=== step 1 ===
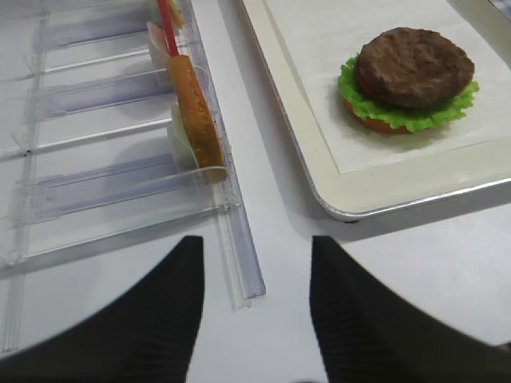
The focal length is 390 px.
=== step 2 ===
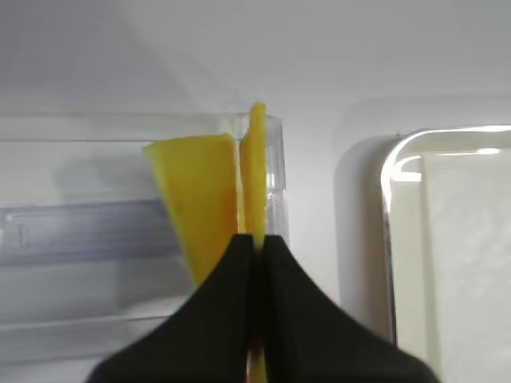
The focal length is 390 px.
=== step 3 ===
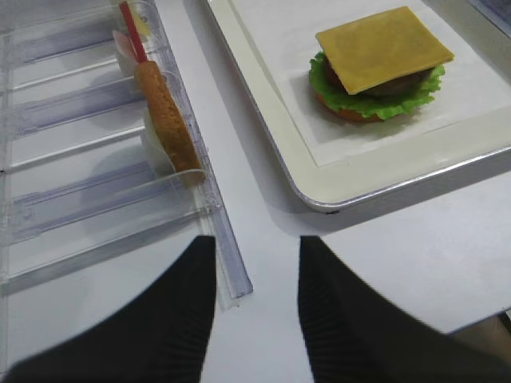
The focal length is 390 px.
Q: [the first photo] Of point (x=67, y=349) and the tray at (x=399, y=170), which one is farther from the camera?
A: the tray at (x=399, y=170)
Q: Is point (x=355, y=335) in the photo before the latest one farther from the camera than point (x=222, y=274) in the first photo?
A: nope
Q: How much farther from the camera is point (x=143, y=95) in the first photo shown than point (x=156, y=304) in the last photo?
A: 0.319 m
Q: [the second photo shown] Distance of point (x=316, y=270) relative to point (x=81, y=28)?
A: 0.202 m
